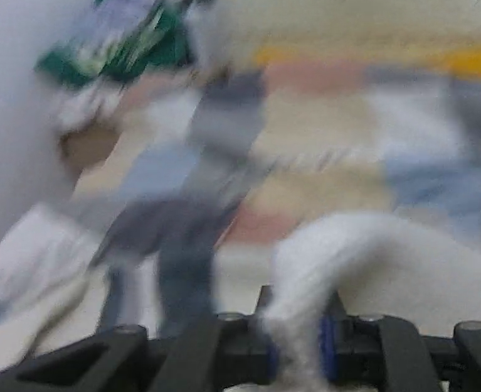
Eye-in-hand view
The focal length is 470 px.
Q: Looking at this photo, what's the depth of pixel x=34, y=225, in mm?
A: 728 mm, roughly.
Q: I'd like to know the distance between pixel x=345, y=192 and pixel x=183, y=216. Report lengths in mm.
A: I'd say 272 mm.
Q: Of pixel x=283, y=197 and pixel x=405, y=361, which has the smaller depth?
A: Looks like pixel x=405, y=361.
